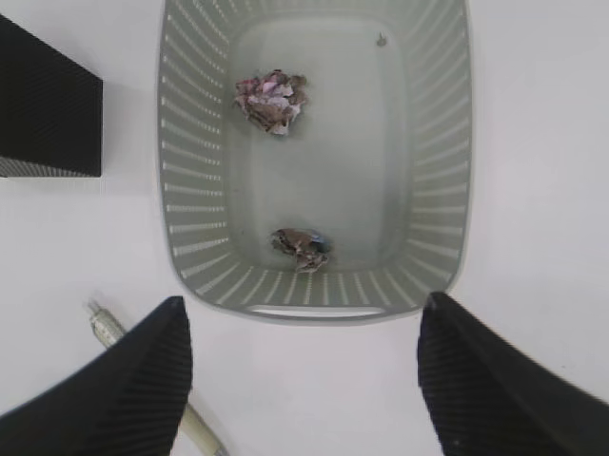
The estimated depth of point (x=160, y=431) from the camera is 4 in.
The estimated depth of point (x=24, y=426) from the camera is 3 in.
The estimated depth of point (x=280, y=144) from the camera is 13 in.
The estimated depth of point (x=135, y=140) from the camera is 13 in.
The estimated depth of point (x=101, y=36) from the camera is 13 in.
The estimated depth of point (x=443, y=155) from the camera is 10 in.
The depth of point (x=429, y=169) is 11 in.
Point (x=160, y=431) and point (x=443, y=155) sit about 8 in from each other.
